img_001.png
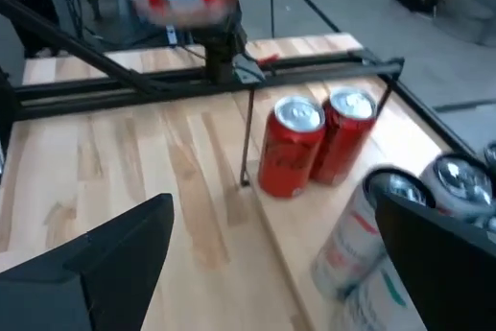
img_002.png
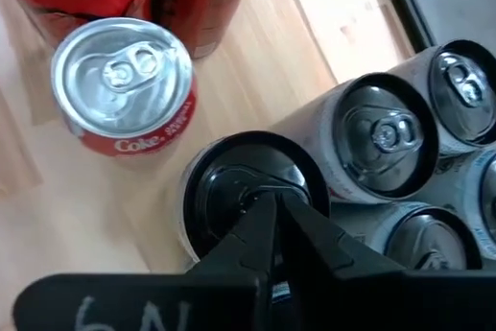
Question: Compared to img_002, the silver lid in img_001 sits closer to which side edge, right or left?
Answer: right

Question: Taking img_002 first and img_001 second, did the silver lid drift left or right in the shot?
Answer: right

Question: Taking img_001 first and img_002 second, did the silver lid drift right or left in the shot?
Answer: left

